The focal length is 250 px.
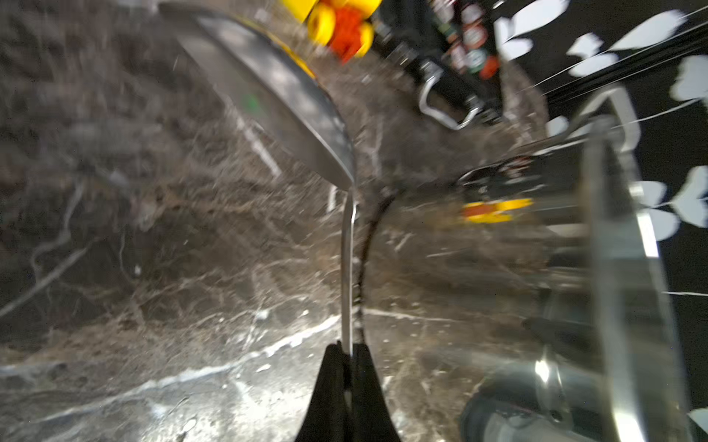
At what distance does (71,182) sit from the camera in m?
0.135

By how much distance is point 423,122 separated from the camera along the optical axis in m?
0.336

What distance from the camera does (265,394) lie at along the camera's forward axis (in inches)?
6.99

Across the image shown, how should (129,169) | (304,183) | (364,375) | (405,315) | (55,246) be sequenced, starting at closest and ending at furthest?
(364,375) < (55,246) < (129,169) < (405,315) < (304,183)

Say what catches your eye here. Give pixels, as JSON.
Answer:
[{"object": "bowl", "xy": [267, 95]}, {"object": "pot wall", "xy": [621, 267]}, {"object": "handle", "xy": [347, 267]}]

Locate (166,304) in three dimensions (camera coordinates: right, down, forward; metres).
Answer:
(-0.111, 0.052, 0.152)

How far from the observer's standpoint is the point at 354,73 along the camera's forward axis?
0.891ft

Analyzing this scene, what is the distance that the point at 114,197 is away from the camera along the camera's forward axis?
0.145m

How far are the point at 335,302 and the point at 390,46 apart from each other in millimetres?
259

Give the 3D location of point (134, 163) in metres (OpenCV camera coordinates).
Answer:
(-0.131, -0.029, 0.152)

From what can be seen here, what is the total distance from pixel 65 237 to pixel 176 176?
2.37 inches

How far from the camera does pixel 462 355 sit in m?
0.155

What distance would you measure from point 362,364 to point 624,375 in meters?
0.099

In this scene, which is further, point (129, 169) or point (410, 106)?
point (410, 106)

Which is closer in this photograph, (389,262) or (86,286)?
(86,286)

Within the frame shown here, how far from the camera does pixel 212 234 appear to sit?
0.562 feet

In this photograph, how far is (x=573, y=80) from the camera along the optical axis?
0.681m

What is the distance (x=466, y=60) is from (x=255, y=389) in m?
0.490
